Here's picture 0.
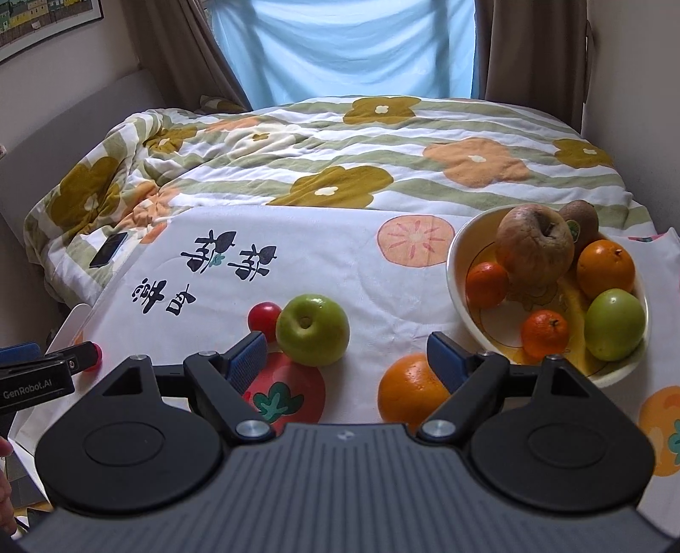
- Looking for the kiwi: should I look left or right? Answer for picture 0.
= right
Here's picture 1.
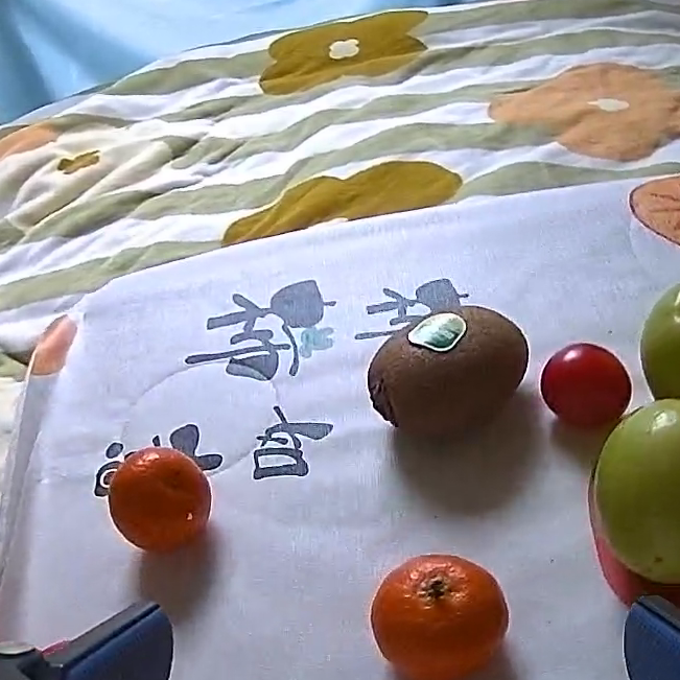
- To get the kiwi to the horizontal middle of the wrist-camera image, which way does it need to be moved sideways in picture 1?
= left
